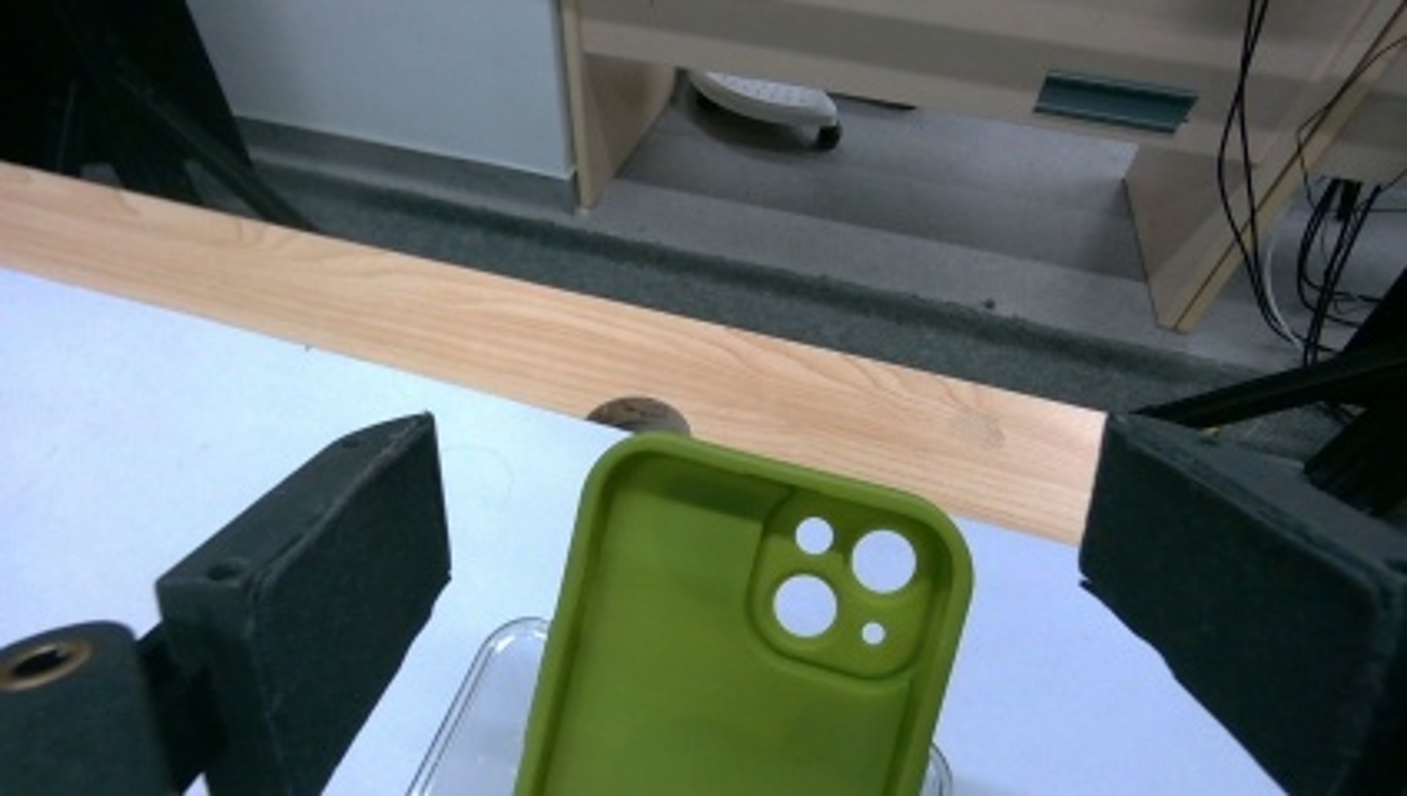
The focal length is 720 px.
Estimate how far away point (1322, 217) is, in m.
1.191
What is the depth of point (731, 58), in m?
1.231
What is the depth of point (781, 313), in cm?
134.6
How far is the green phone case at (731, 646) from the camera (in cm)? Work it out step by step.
Actual span ≈ 7.5 cm
Opposite edges: (559, 605), (940, 697)
Span in pixels = √((940 − 559)² + (697 − 605)²) = 392 px
Depth = focal length × actual span ÷ span in pixels = 720 × 7.5 ÷ 392 = 13.8 cm
